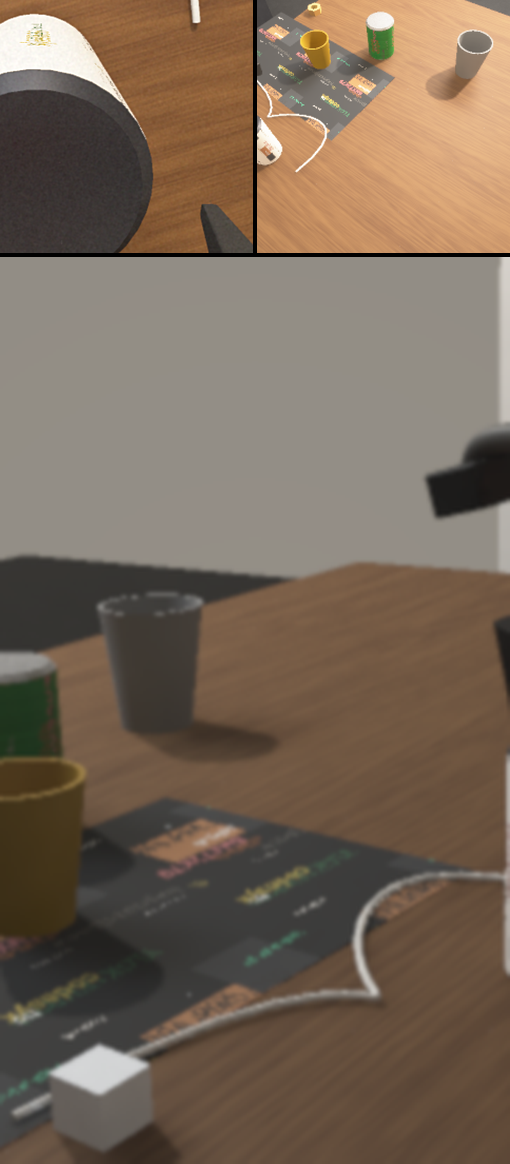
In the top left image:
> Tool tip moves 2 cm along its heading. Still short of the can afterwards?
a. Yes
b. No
b. No
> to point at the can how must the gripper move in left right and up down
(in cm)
Left 0.3 cm, up 1.0 cm
